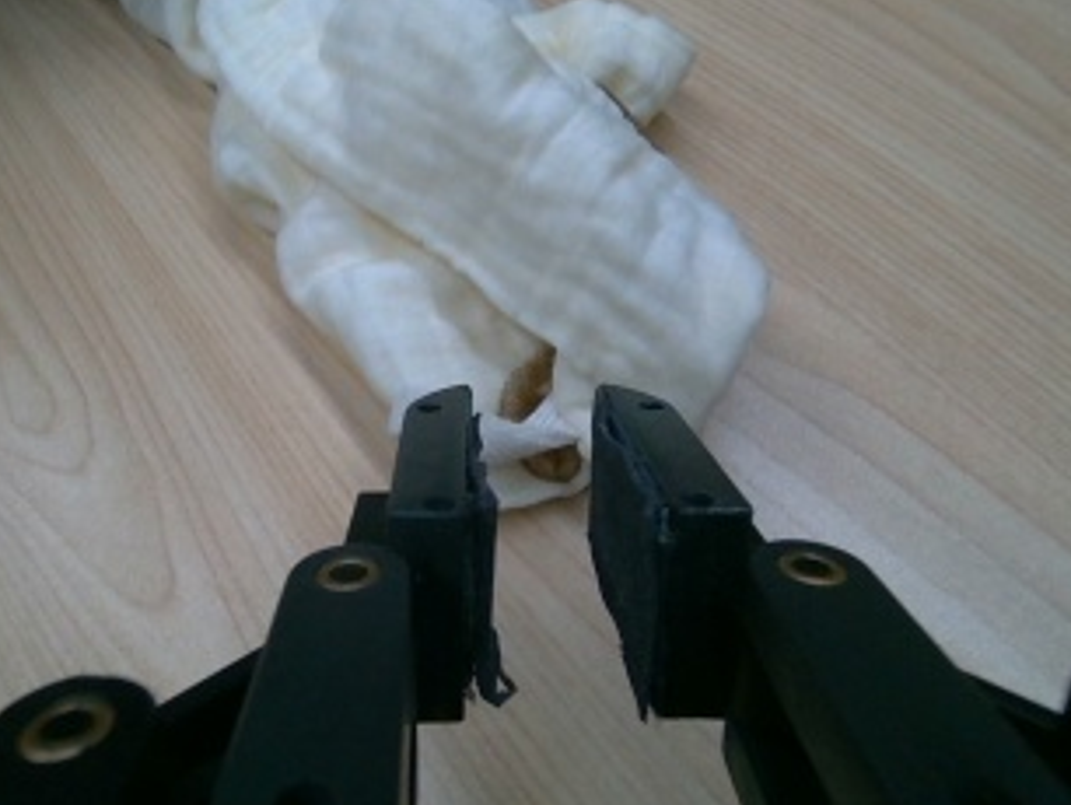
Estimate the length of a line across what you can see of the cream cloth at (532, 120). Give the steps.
Real size ≈ 10.1 cm
Opposite edges: (281, 269), (676, 35)
Size in pixels = √((676 − 281)² + (269 − 35)²) = 459 px
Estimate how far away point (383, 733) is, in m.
0.051
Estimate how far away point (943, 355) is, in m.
0.154
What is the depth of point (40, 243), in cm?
18.5
